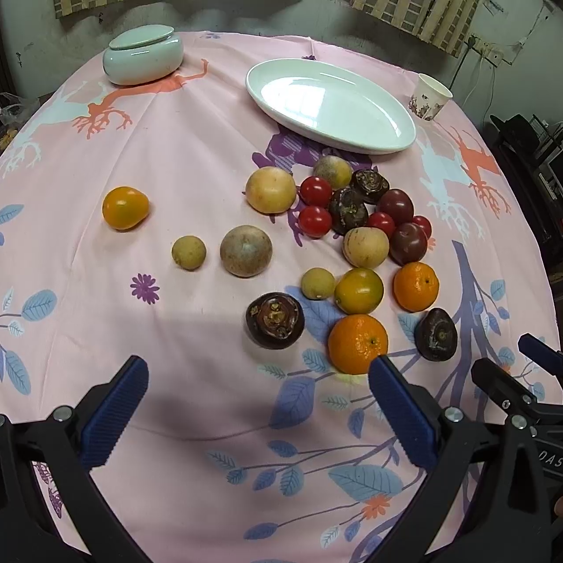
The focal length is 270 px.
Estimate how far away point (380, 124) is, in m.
0.333
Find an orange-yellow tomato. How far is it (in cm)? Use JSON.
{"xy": [126, 205], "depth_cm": 20.4}
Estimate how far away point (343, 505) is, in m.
0.151
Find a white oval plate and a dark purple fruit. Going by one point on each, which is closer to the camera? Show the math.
White oval plate: at (329, 104), depth ≈ 33.5 cm
Dark purple fruit: at (275, 316), depth ≈ 19.1 cm
Comparison: 19.1 < 33.5
Closer: dark purple fruit
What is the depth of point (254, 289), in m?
0.218
